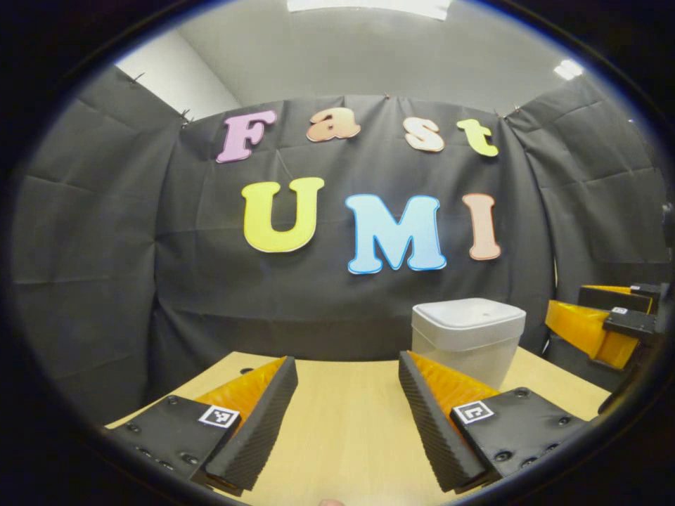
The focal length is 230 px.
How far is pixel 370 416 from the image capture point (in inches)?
16.56

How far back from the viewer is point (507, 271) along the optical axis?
0.850 meters

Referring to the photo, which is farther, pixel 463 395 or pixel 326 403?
pixel 326 403

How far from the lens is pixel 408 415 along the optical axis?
0.404 metres

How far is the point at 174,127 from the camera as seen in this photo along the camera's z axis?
0.921 metres

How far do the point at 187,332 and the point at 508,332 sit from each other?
3.911 ft

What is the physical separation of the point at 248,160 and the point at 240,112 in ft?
1.646

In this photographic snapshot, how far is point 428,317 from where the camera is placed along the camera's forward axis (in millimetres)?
435

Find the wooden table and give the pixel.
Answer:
[346, 436]

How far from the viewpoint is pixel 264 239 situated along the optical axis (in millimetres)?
865

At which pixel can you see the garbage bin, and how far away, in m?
(466, 339), 0.333 m

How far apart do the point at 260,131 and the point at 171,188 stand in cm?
58.7

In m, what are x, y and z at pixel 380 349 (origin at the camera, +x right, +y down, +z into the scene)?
(0.167, 0.428, 0.794)

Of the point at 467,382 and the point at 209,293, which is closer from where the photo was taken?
the point at 467,382

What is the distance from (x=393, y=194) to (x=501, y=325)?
0.723m

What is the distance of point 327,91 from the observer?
160.7 centimetres

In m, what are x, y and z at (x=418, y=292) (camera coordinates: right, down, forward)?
(0.314, 0.172, 0.825)

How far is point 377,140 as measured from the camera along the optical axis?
3.133ft

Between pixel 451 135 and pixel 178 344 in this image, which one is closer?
pixel 178 344
